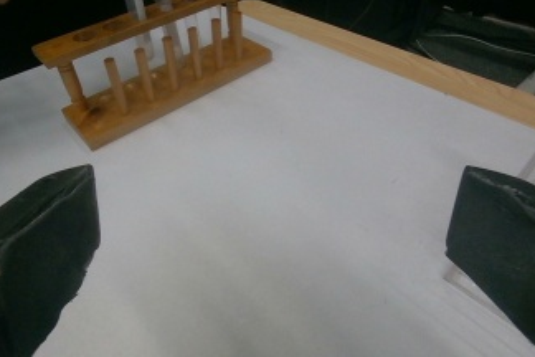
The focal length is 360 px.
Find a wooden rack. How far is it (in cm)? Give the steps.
Position in the image: (106, 114)
Edge pixels: (70, 95), (241, 33)
Span in pixels = √((241 - 70)² + (95 - 33)²) = 182 px
Real span ≈ 19.8 cm
Depth = focal length × real span / span in pixels = 360 × 19.8 / 182 = 39.2 cm
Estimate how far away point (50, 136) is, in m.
0.36
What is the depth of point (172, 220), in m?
0.28
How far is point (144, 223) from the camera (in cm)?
27.9
